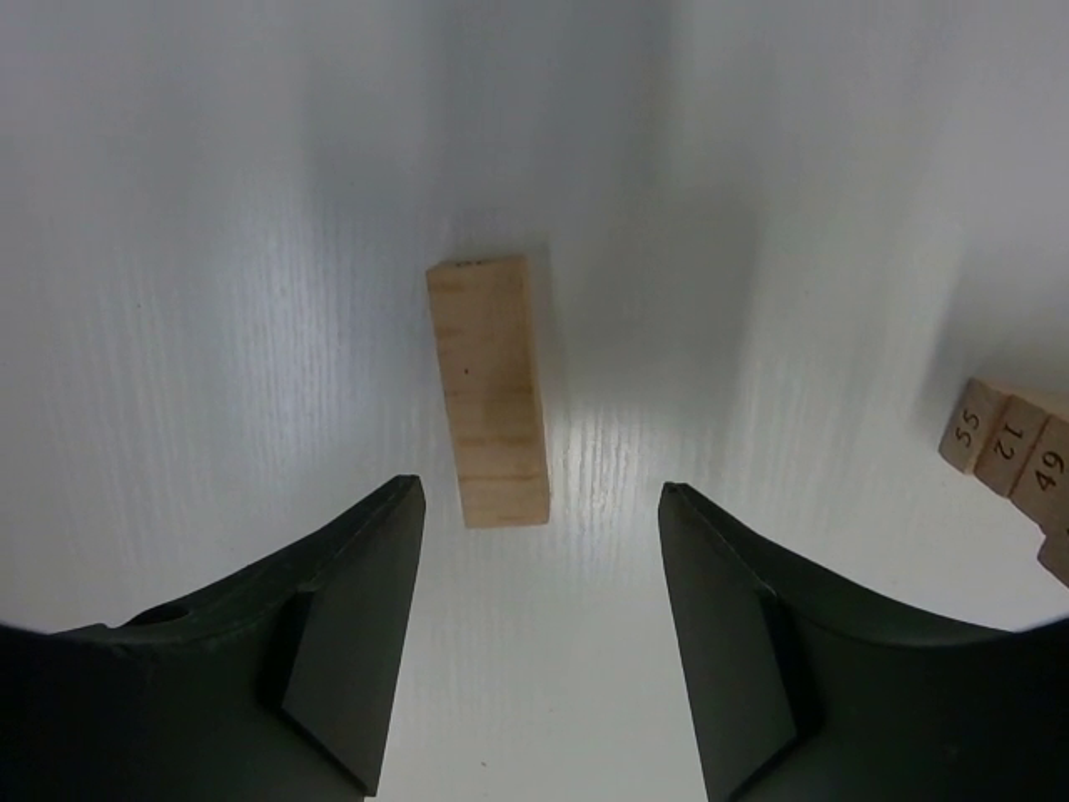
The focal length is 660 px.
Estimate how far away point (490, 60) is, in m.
0.159
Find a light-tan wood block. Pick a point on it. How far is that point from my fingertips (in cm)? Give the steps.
Where the fingertips would meet: pixel (534, 504), depth: about 14.9 cm
Light-tan wood block: pixel (999, 466), depth: about 17.0 cm
Forward = object depth - fingertip depth = 17.0 - 14.9 = 2.1 cm
Right of the fingertips: about 12.1 cm
Down from the fingertips: about -0.6 cm
Straight-line distance = sqrt(forward^2 + right^2 + down^2) = sqrt(2.1^2 + 12.1^2 + (-0.6)^2) = 12.3 cm
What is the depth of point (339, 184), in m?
0.171
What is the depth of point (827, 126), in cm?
16.2
